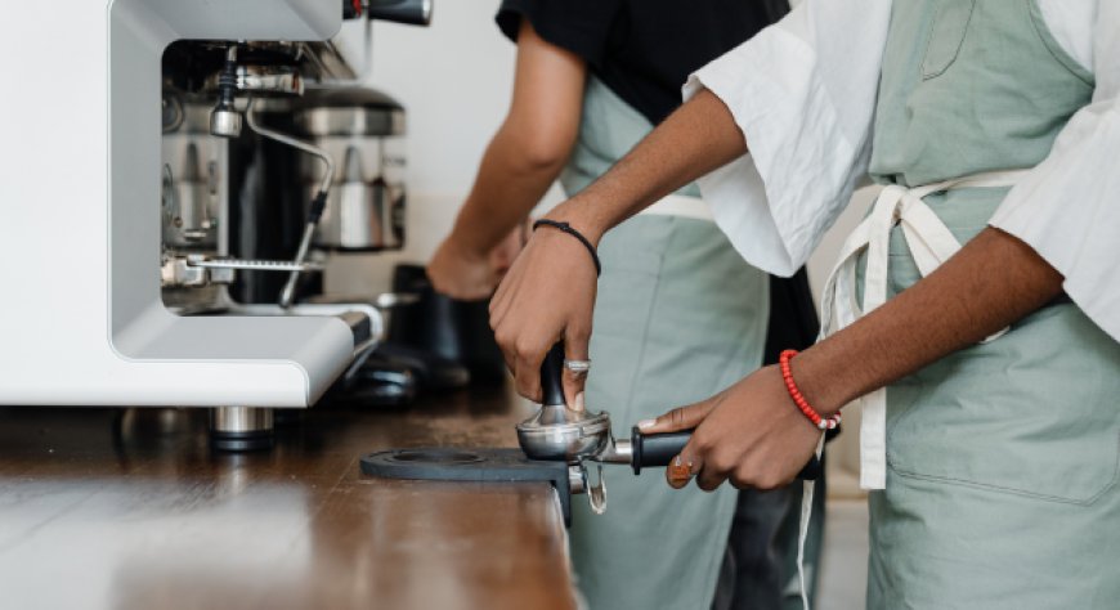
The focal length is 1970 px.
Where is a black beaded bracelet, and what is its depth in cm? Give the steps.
Position in the image: (576, 236)
Opposite edges: (541, 219), (601, 264)
Size in the image = sqrt((601 - 541)**2 + (264 - 219)**2) = 75 px
Real size ~ 6.4 cm
Distance = focal length * real size / size in the image = 1970 * 6.4 / 75 = 168.1 cm
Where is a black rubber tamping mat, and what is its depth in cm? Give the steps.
Position in the image: (470, 467)
Opposite edges: (362, 457), (565, 478)
Size in the image = sqrt((565 - 362)**2 + (478 - 457)**2) = 204 px
Real size ~ 16.5 cm
Distance = focal length * real size / size in the image = 1970 * 16.5 / 204 = 159.3 cm
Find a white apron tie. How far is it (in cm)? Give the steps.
Position in the image: (877, 276)
Opposite edges: (861, 487), (923, 185)
Size in the image = sqrt((923 - 861)**2 + (487 - 185)**2) = 308 px
Real size ~ 26.2 cm
Distance = focal length * real size / size in the image = 1970 * 26.2 / 308 = 167.6 cm
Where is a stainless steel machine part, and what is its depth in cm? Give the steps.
Position in the image: (594, 438)
Opposite edges: (522, 422), (815, 476)
Size in the image = sqrt((815 - 522)**2 + (476 - 422)**2) = 298 px
Real size ~ 23.9 cm
Distance = focal length * real size / size in the image = 1970 * 23.9 / 298 = 158.0 cm
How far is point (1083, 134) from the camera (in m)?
1.497
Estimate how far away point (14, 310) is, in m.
1.624
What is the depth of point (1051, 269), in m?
1.517
